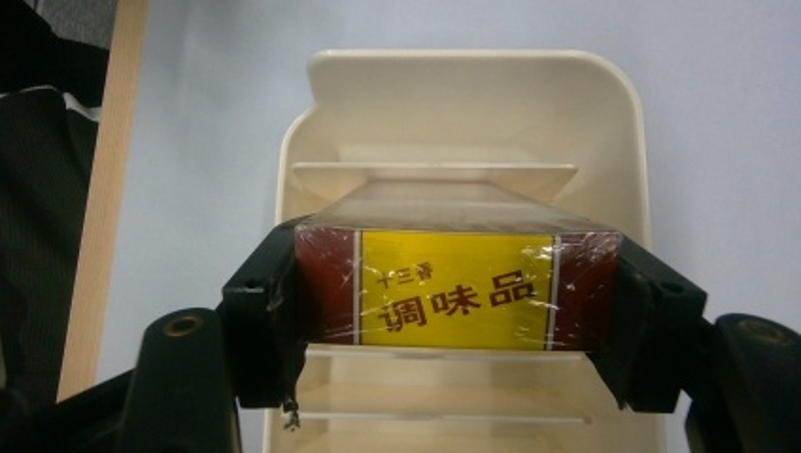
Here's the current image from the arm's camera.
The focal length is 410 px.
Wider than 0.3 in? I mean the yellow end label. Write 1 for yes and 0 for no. 1
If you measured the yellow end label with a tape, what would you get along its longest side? 1.2 in.
